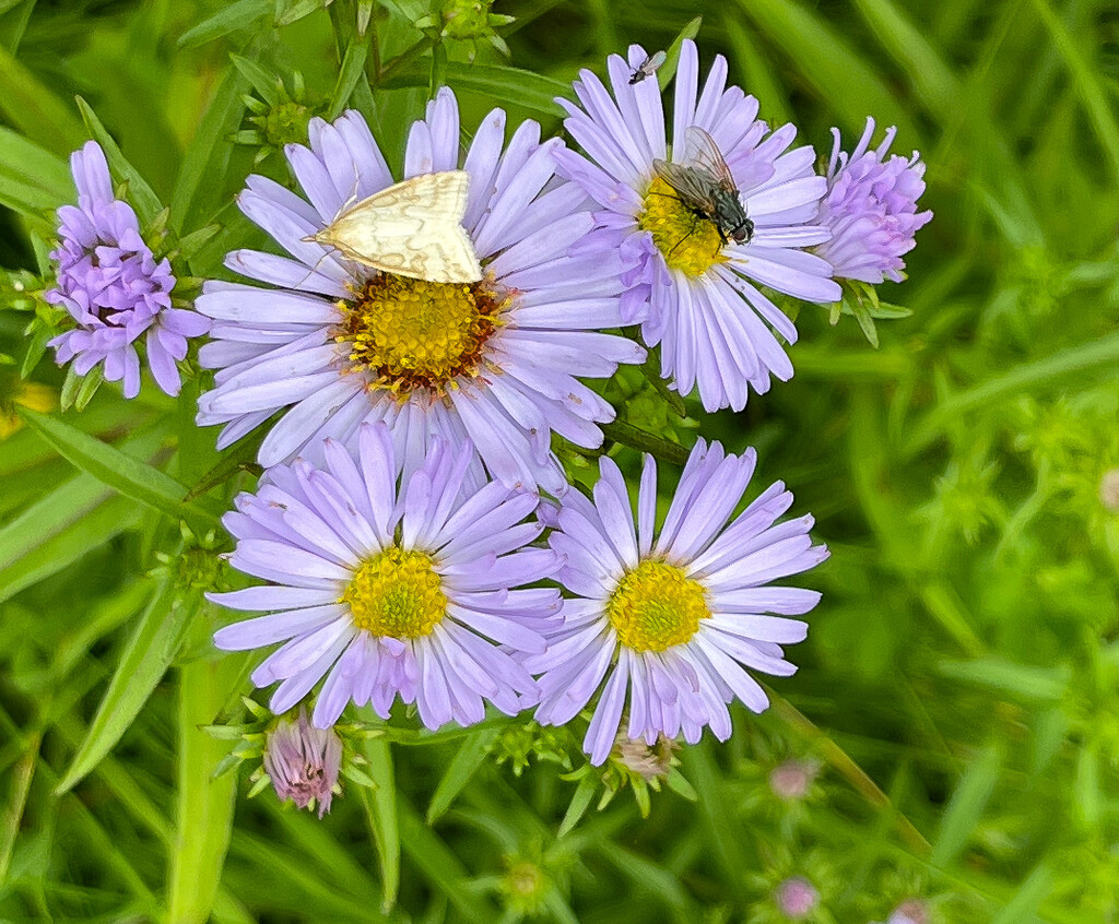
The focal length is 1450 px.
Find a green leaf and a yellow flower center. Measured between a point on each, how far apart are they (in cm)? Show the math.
Green leaf: pixel (136, 676), depth ~ 11.4 cm
Yellow flower center: pixel (417, 331), depth ~ 11.3 cm
Difference across the image ~ 3.5 cm
Depth difference = 11.4 - 11.3 = 0.1 cm
Distance = sqrt(difference across the image**2 + depth difference**2) = sqrt(3.5**2 + 0.1**2) = 3.5 cm
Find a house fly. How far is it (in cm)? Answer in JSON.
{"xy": [707, 187], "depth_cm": 11.1}
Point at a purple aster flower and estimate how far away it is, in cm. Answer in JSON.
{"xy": [420, 323], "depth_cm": 11.3}
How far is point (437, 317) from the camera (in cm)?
11.3
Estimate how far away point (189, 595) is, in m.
0.111
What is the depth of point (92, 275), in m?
0.099
